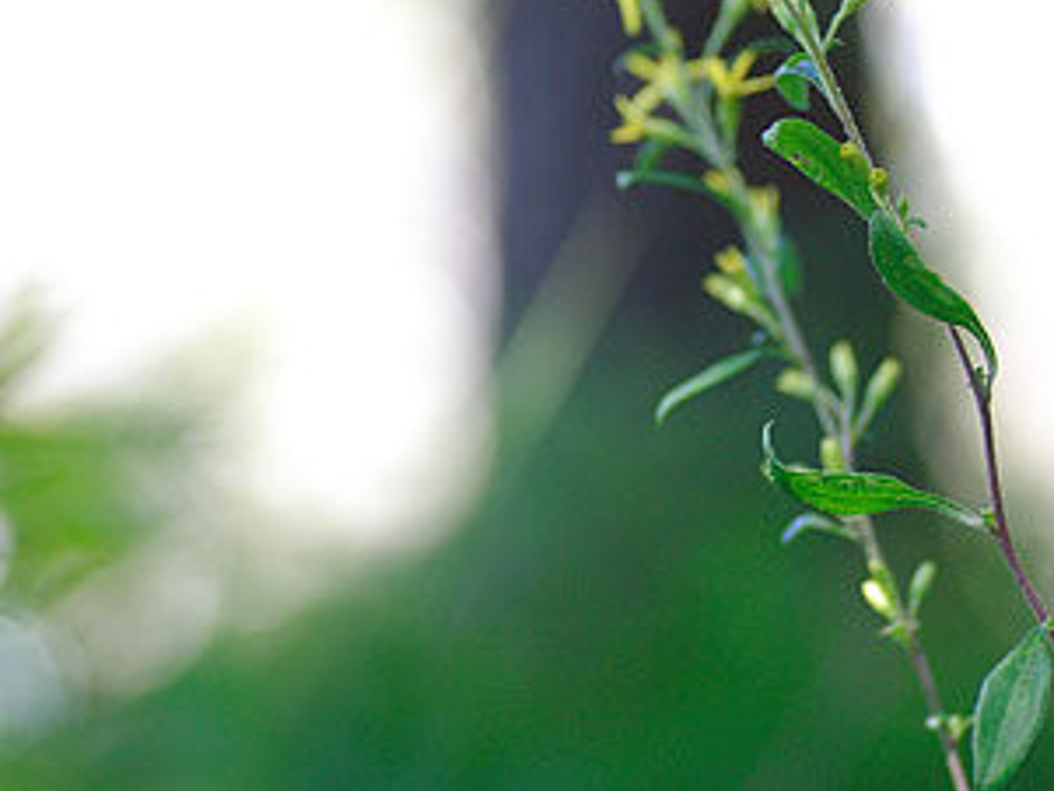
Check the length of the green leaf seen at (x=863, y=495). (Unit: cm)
close to 3.1 cm
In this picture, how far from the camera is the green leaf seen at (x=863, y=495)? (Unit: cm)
Looks like 35.9 cm.
